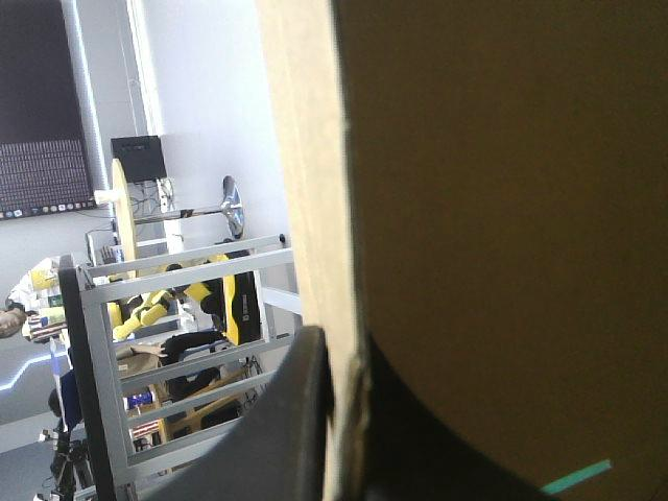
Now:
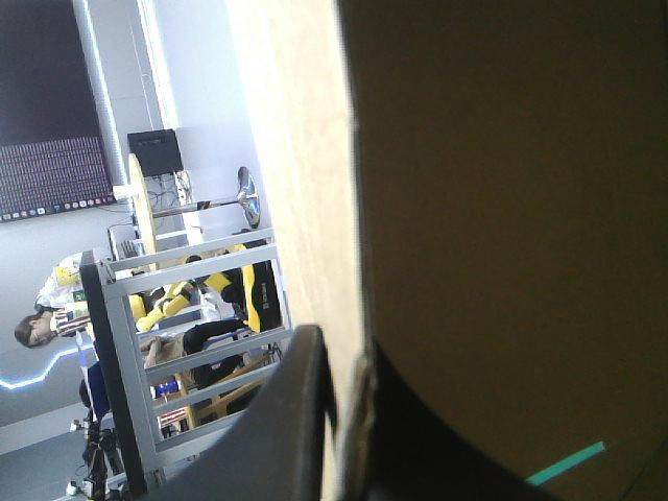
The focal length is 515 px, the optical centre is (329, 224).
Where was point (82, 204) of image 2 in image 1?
[61, 207]
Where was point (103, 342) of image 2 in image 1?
[79, 350]
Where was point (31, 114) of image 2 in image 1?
[13, 114]
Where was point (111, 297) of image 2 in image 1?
[88, 304]
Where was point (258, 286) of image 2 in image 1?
[239, 297]
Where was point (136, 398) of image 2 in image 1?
[109, 408]
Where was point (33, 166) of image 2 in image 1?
[12, 167]
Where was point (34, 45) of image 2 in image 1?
[20, 45]
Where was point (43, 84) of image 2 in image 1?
[26, 84]
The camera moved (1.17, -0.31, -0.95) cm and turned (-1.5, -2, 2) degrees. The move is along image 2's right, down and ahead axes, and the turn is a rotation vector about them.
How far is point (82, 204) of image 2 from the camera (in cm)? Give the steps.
Match in image 1: (61, 207)
Lens distortion: small
Corrected for the turn = (61, 207) rotated by (1.5, 2, -2) degrees = (83, 203)
Disparity in x = 83 - 82 = 1 px, too small to triangulate
Estimated depth ≈ 419.4 cm
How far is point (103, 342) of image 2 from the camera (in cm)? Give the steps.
Match in image 1: (79, 350)
Lens distortion: small
Corrected for the turn = (79, 350) rotated by (1.5, 2, -2) degrees = (106, 342)
Disparity in x = 106 - 103 = 3 px, too small to triangulate
Estimated depth ≈ 126.1 cm
